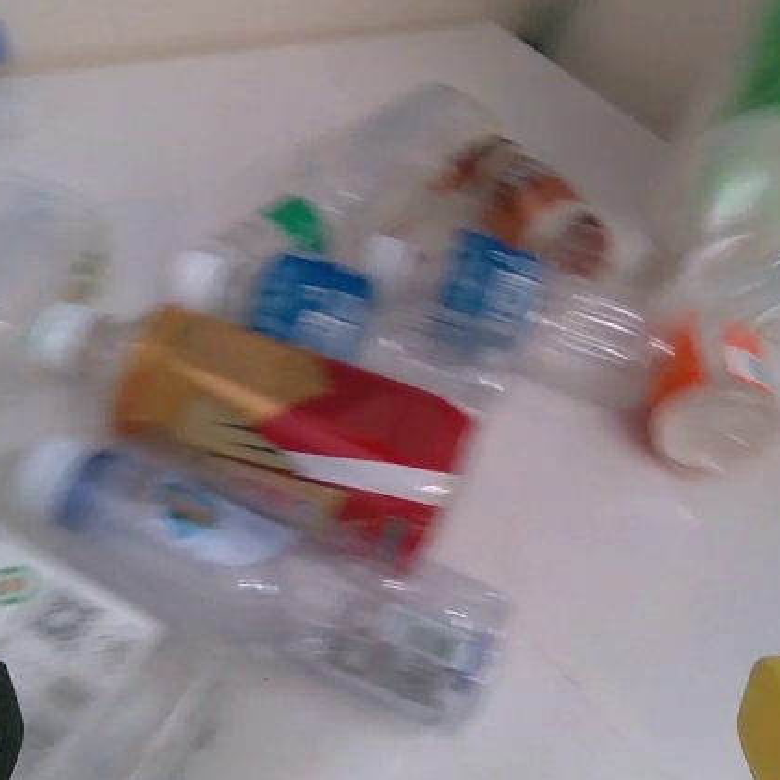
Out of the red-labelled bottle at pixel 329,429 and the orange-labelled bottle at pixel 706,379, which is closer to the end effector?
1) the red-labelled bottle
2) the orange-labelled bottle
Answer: 1
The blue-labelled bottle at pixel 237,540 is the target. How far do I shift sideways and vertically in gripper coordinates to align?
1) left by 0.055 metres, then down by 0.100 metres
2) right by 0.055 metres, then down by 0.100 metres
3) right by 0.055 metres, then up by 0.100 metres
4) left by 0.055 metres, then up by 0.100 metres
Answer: 1
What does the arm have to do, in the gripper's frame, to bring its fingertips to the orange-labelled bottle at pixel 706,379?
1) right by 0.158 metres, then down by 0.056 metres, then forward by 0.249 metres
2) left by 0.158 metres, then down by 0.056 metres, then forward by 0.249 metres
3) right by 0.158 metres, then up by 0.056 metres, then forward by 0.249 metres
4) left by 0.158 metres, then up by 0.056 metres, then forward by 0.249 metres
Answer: 1
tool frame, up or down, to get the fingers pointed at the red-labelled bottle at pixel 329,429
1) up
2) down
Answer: 2
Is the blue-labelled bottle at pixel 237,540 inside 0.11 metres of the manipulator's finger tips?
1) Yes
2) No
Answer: 2
